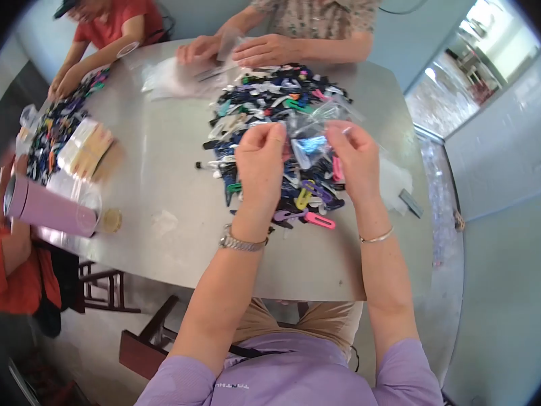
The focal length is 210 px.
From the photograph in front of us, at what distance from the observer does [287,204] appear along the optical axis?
0.338 m

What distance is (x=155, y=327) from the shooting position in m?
0.542

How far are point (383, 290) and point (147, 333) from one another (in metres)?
0.746

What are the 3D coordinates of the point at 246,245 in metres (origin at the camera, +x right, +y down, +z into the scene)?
(-0.031, 0.054, 0.260)

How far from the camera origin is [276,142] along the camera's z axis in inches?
10.14

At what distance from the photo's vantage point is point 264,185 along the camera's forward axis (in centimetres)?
24.7

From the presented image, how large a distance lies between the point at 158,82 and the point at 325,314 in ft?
2.491

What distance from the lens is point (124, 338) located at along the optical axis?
1.557 feet

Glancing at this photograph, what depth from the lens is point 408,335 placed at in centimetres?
20.6

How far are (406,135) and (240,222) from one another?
1.534ft

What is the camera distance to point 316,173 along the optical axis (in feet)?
1.209

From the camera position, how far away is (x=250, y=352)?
1.141ft

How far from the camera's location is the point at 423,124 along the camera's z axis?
1.705m

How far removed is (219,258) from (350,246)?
10.59 inches

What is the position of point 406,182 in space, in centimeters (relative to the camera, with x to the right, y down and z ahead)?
(29.8, -4.8, 38.1)

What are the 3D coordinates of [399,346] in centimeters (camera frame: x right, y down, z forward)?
(17.2, 18.8, 18.5)
